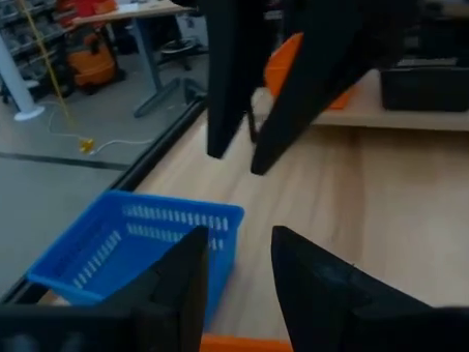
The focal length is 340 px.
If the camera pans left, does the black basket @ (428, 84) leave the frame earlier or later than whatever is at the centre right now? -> Earlier
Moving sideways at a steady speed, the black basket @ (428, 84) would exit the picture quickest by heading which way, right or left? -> Right
